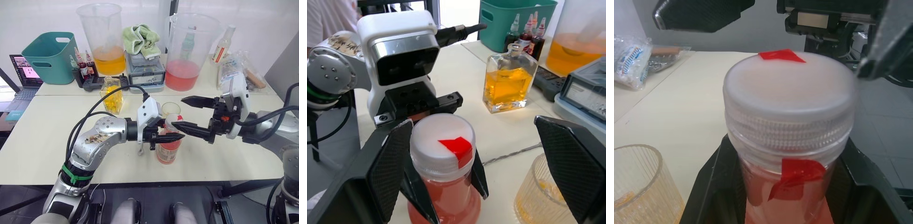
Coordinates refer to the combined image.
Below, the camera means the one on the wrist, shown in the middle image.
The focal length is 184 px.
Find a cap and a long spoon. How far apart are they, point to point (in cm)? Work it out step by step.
Cap: pixel (443, 141), depth ≈ 10.9 cm
Long spoon: pixel (510, 155), depth ≈ 32.7 cm
Offset across the image ≈ 12.1 cm
Depth offset = 32.7 - 10.9 = 21.8 cm
Straight-line distance = √(offset across the image² + depth offset²) = √(12.1² + 21.8²) = 24.9 cm
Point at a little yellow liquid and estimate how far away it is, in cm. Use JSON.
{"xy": [540, 196], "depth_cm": 18.8}
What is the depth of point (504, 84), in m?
0.370
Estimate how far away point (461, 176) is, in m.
0.112
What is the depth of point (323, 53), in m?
0.190
